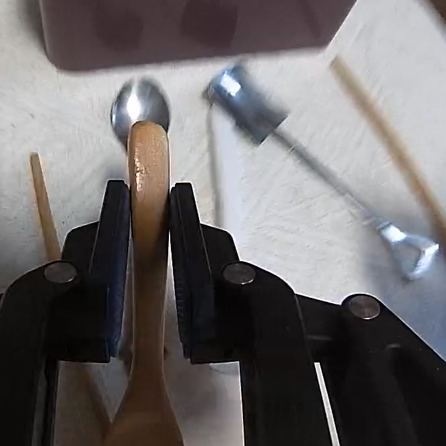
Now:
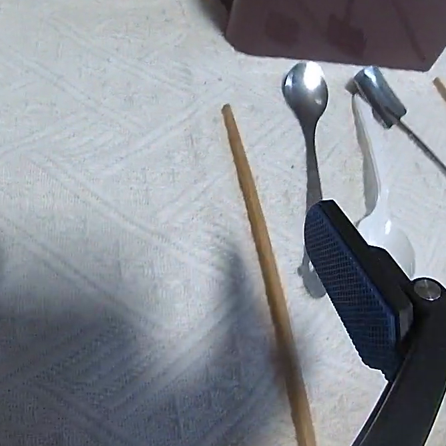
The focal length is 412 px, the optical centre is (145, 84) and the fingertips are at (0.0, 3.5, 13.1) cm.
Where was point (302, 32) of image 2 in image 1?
[148, 28]
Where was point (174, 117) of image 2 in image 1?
out of view
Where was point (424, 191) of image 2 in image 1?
[306, 225]
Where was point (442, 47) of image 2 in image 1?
[345, 12]
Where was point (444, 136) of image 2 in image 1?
[343, 139]
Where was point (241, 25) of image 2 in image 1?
[59, 40]
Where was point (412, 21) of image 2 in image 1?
out of view
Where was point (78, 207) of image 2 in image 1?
out of view
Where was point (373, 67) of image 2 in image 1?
[237, 64]
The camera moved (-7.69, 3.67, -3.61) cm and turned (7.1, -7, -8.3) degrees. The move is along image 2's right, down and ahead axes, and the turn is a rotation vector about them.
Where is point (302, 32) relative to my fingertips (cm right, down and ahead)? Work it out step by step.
Same point in image 1: (148, 28)
Lens distortion: too large to triangulate
Estimated depth: about 23.8 cm
Right of the camera: about 9.6 cm
Down from the camera: about -3.2 cm
Offset = (right, down, depth) - fingertips = (9.6, -3.2, 23.8) - (0.0, 3.5, 13.1) = (9.6, -6.7, 10.7) cm
Between the fingers? no
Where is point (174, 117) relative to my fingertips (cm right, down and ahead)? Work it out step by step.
Same point in image 1: out of view, so can't triangulate
Estimated depth: about 20.9 cm
Right of the camera = (x - centre x) * depth / focal length = (174 - 145) * 20.9 / 412 = 1.5 cm
Down from the camera = (y - centre y) * depth / focal length = (117 - 84) * 20.9 / 412 = 1.7 cm
Offset = (right, down, depth) - fingertips = (1.5, 1.7, 20.9) - (0.0, 3.5, 13.1) = (1.5, -1.8, 7.8) cm
Between the fingers? no
